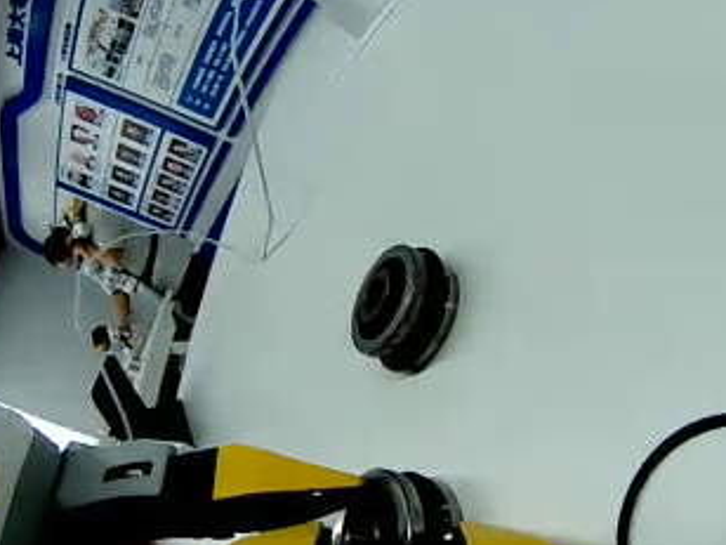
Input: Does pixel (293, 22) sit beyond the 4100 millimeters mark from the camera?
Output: nope
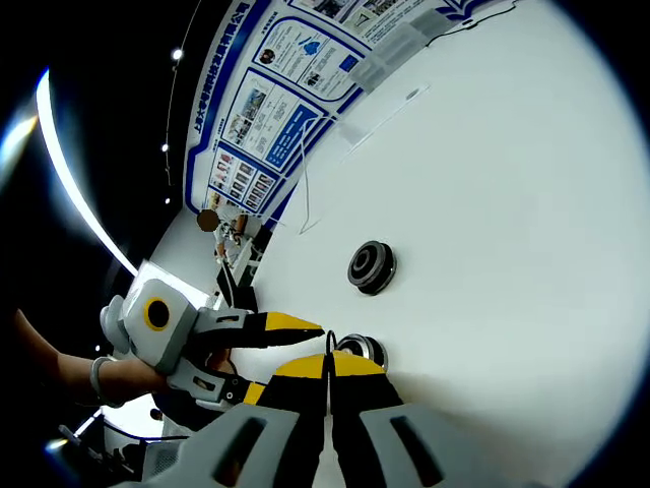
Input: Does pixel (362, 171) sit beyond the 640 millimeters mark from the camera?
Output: nope
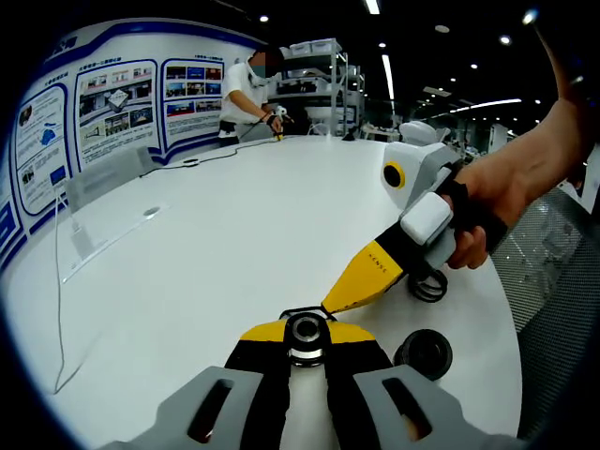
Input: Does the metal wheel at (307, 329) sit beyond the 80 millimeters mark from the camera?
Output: yep
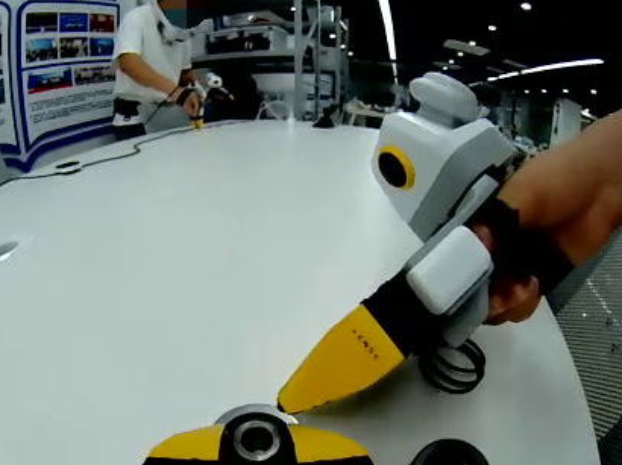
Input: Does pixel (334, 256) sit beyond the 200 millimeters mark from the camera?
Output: yep
